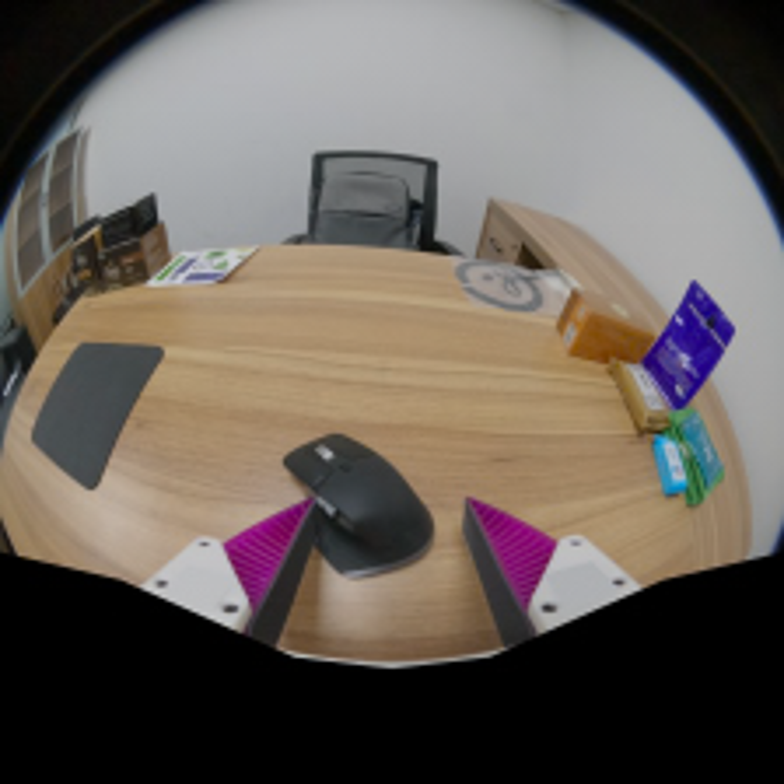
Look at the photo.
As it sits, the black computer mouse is 45 mm tall.
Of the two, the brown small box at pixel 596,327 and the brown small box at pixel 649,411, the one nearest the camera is the brown small box at pixel 649,411.
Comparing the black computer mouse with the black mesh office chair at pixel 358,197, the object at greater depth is the black mesh office chair.
